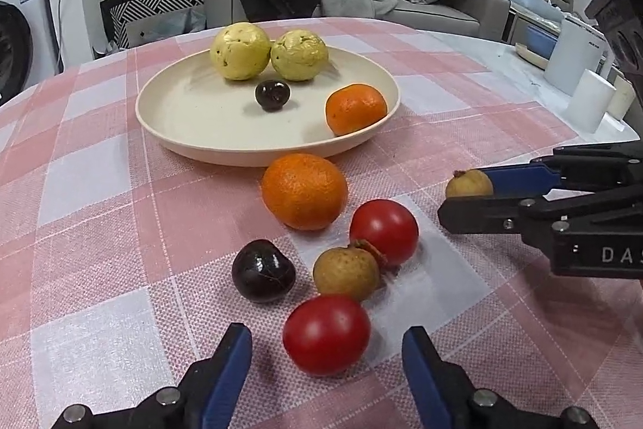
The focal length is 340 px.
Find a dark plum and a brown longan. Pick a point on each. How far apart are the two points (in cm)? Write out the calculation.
Dark plum: at (263, 269), depth ≈ 12.8 cm
Brown longan: at (346, 274), depth ≈ 12.8 cm
Difference across the image ≈ 3.2 cm
Depth difference = 12.8 - 12.8 = 0.0 cm
Distance = √(difference across the image² + depth difference²) = √(3.2² + 0.0²) = 3.2 cm
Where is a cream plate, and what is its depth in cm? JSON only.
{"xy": [183, 120], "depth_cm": 22.0}
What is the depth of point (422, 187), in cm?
19.8
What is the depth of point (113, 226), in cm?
15.8
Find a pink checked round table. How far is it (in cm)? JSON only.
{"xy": [62, 229], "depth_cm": 15.3}
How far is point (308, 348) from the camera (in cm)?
10.7
